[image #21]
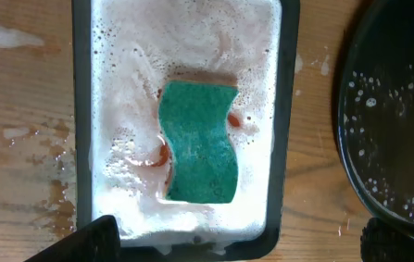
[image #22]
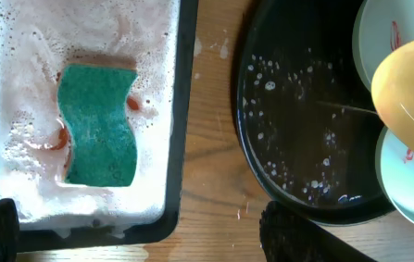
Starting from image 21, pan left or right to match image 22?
right

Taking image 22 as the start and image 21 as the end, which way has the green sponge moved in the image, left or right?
right

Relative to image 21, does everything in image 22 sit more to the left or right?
left

